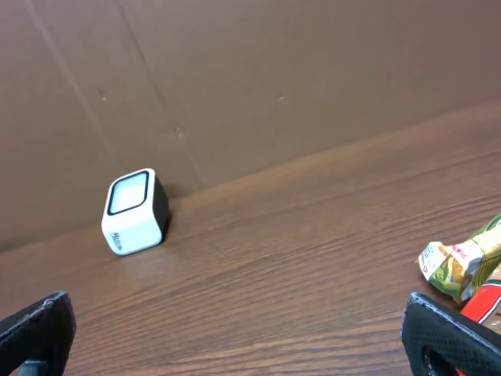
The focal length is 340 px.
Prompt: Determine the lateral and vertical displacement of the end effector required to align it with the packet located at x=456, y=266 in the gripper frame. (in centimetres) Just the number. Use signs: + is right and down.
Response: [16, 9]

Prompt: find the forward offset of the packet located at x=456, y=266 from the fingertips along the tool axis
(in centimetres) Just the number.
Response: 13

